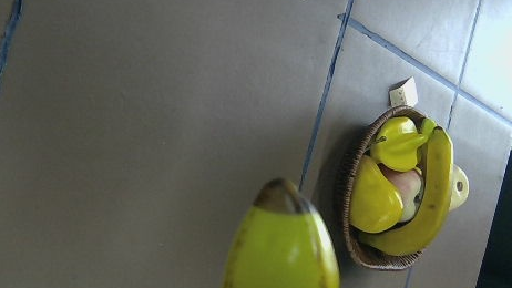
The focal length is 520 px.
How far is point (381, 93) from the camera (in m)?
0.729
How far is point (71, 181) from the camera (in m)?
0.408
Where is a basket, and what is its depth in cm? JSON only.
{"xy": [364, 255], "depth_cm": 68.7}
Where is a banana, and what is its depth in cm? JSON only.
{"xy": [280, 285], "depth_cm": 13.5}
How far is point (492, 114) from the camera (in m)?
1.063
